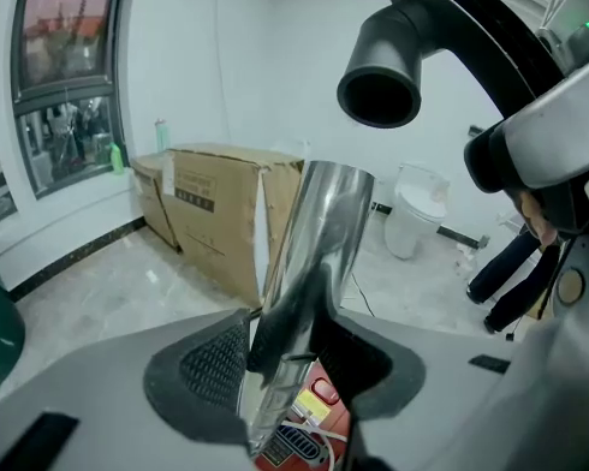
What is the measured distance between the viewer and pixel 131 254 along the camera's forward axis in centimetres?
93.8

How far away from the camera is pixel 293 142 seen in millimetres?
1650

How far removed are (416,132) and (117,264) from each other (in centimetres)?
256.6

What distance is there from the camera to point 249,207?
513mm

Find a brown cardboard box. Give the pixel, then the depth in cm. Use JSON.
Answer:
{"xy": [214, 212], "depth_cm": 57.4}

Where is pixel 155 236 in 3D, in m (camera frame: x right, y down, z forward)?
(-0.998, 0.020, 1.111)

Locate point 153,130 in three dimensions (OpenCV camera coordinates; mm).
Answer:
(-972, -716, 927)

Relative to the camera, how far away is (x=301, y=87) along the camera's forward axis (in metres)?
1.561

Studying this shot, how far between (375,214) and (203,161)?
67.69 inches

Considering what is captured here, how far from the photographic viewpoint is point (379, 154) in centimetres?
164.1

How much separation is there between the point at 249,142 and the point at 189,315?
1.741 m

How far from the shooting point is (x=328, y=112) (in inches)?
63.43

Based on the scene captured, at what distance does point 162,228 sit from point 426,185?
1919mm

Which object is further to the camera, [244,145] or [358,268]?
[244,145]

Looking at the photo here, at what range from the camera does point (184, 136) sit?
1160 millimetres

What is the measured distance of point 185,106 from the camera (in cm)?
104.8

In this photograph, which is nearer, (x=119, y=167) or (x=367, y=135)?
(x=119, y=167)

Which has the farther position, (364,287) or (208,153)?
(364,287)
